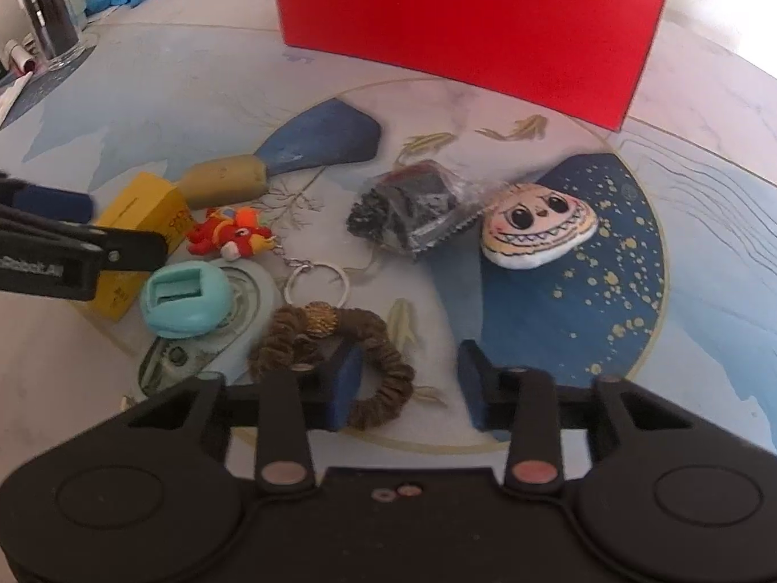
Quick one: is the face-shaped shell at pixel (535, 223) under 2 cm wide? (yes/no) No.
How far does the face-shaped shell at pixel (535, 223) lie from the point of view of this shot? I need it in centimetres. 17.3
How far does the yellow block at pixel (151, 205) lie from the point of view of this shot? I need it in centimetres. 18.2
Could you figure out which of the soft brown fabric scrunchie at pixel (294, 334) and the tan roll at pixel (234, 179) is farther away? tan roll
